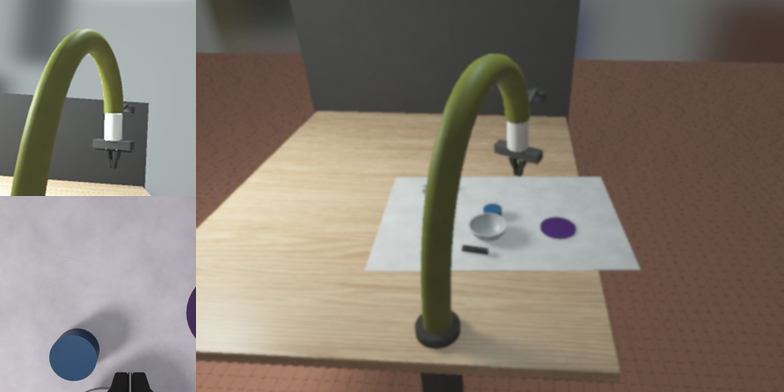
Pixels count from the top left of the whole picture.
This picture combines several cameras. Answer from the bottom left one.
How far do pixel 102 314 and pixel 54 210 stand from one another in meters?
0.126

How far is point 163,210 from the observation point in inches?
11.39

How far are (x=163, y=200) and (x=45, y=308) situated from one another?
0.178 metres

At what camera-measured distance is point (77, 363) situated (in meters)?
0.294

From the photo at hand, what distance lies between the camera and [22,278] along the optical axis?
31.7 centimetres

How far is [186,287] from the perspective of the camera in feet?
0.976

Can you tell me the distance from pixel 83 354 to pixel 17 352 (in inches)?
3.47

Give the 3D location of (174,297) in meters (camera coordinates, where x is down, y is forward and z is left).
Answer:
(0.004, 0.300, -0.087)

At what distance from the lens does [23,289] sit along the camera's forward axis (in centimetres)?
31.9

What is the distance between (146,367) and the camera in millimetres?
315

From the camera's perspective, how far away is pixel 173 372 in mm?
312

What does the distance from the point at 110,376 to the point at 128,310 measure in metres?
0.082

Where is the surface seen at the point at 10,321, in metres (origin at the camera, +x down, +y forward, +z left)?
(0.032, 0.326, 0.101)

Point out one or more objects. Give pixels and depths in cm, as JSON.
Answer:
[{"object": "cylinder", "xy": [74, 355], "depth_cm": 29.3}]

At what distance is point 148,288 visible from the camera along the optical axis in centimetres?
30.2
